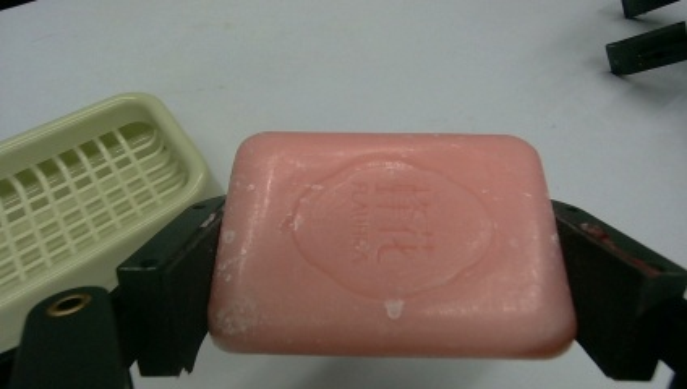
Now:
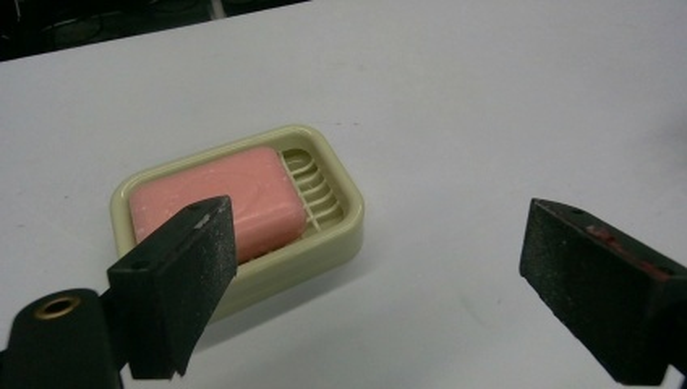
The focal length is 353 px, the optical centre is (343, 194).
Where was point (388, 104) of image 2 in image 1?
[258, 59]
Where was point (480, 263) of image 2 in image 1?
hidden
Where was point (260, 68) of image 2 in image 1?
[107, 43]
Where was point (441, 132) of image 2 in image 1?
[319, 79]
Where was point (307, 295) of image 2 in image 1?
hidden
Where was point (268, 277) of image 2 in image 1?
[93, 278]
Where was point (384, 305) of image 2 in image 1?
hidden
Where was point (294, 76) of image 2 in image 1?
[148, 46]
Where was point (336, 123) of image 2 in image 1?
[198, 90]
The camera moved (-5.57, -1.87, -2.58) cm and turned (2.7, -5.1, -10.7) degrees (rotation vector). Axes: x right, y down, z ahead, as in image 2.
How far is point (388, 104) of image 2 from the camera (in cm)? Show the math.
Match in image 1: (258, 59)
Lens distortion: small
Without the rotation = (258, 59) rotated by (-2.7, 5.1, 10.7) degrees = (316, 69)
Parallax in x = 316 − 388 = -72 px
Pixels from centre = 316 − 343 = -27 px
Depth = (focal length × move right − pixels from centre × move ahead) / parallax = (353 × (-5.57) − (-27) × (-2.58)) / (-72) = (-1966.21 − 69.66) / (-72) = -2035.87 / (-72) = 28.3 cm
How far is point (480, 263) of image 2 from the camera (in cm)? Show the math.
Match in image 1: hidden, so can't triangulate
Depth by eye ≈ 20.6 cm
